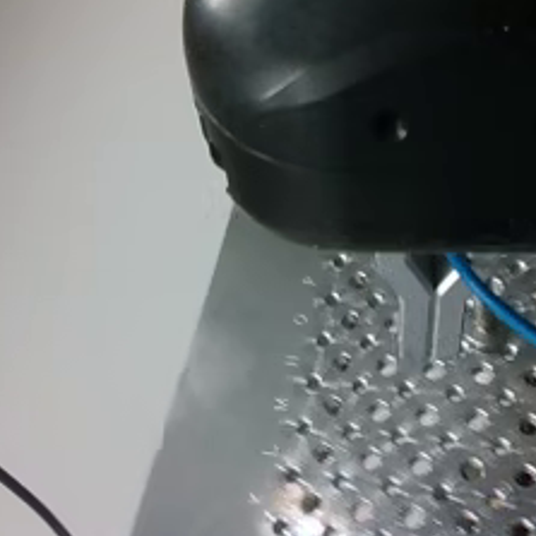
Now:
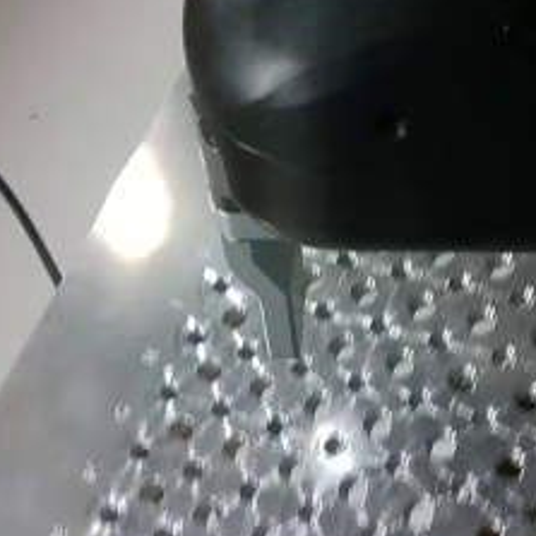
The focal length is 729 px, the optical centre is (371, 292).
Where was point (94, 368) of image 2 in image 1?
out of view
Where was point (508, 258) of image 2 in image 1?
[530, 525]
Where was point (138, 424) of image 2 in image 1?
out of view
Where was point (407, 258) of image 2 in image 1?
[440, 534]
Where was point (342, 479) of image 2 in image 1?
out of view
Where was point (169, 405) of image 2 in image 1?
out of view
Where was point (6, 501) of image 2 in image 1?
out of view
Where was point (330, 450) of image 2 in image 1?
out of view
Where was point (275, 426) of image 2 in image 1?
out of view
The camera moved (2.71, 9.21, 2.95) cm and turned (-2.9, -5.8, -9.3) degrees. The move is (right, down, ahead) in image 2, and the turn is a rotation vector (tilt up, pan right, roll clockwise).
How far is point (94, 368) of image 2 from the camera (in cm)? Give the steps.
Same point in image 1: out of view, so can't triangulate
Depth by eye ≈ 24.8 cm
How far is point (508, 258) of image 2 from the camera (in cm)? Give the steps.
Same point in image 1: (530, 525)
Lens distortion: small
With the camera's turn undone = (530, 525) rotated by (2.9, 5.8, 9.3) degrees = (568, 519)
Parallax in y = 519 - 258 = 261 px
Pixels from centre = 519 - 292 = 227 px
Depth = (focal length × move down - pixels from centre × move ahead) / parallax = (729 × 9.21 - 227 × 2.95) / 261 = (6714.09 - 669.65) / 261 = 6044.44 / 261 = 23.2 cm
